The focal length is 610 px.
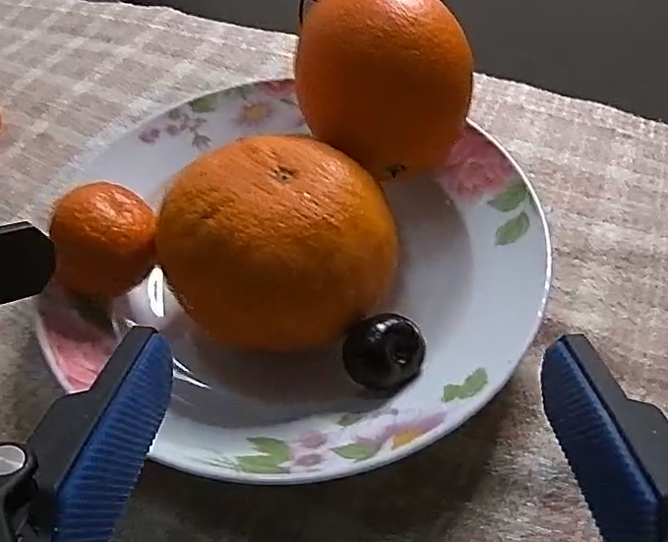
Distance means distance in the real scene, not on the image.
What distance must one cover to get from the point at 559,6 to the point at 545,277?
444 mm

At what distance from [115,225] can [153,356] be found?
8.7 cm

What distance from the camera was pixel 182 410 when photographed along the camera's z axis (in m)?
0.177

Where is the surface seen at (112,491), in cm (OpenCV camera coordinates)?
(-3.5, 3.6, 8.8)

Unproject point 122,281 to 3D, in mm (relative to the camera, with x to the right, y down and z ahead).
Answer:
(-68, 5, 188)

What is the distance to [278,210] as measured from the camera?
16.7 cm

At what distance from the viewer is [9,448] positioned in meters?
0.077

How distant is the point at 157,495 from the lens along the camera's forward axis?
0.583 ft

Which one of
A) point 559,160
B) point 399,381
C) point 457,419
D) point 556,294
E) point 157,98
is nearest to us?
point 457,419

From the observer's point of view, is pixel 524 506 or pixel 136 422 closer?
pixel 136 422

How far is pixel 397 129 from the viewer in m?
0.195

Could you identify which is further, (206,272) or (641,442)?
(206,272)

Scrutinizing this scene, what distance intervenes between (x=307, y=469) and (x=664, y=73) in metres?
0.551

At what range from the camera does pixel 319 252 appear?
0.167 m

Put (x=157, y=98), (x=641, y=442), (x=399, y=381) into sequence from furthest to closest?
(x=157, y=98), (x=399, y=381), (x=641, y=442)

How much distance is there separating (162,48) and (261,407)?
0.847 feet

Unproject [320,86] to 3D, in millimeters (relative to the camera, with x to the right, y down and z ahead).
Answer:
(-5, -63, 201)

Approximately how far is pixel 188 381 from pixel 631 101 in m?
0.548

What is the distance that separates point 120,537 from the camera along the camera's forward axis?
168 mm

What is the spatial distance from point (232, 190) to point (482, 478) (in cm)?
11.6

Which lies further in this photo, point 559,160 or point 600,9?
point 600,9

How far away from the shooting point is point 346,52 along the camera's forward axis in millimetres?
192

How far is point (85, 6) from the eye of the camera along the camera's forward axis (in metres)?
0.397
